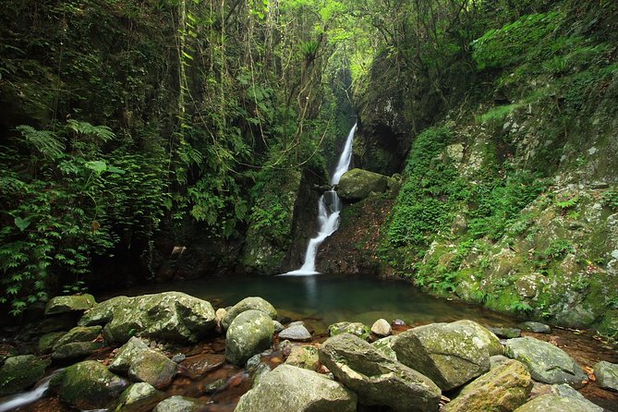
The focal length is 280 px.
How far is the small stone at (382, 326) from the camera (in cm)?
469.5
